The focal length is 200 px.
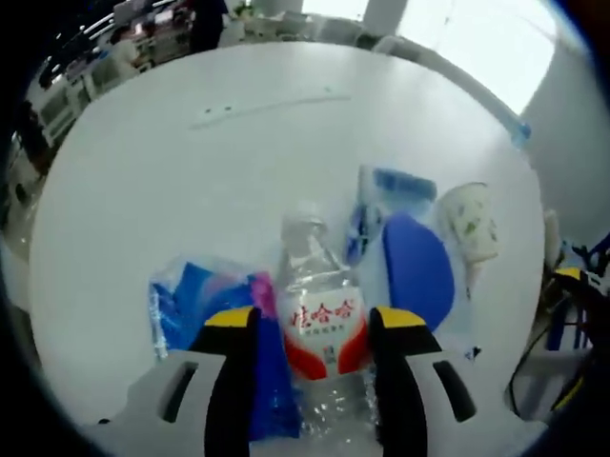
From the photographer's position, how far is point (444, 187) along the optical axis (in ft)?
0.82

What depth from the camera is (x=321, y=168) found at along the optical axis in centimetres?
21.8

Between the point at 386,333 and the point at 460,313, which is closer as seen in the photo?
the point at 386,333

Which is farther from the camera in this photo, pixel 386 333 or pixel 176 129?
pixel 176 129

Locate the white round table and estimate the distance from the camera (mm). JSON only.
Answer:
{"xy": [190, 162], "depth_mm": 194}

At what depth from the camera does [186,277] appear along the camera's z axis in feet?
0.35

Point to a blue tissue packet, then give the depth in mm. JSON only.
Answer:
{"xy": [190, 306], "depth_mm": 103}

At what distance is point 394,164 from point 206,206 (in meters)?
0.23

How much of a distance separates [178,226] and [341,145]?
0.21 metres

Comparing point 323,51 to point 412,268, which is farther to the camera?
point 323,51

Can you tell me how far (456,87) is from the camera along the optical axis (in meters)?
0.96

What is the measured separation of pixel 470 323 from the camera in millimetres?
153

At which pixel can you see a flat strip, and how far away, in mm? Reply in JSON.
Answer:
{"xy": [269, 108], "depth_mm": 268}

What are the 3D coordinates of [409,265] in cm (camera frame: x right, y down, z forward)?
(7.7, 3.3, 14.7)

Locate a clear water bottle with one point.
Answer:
(319, 324)

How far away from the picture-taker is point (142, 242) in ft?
0.46

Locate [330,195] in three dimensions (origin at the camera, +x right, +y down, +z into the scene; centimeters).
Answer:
(1.7, -2.8, 20.1)

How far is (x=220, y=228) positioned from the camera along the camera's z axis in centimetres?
16.4

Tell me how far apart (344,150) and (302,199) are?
0.318 feet

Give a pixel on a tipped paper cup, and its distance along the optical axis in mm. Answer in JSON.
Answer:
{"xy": [469, 221], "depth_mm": 161}

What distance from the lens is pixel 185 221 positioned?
160mm

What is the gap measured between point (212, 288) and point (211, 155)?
0.522 ft
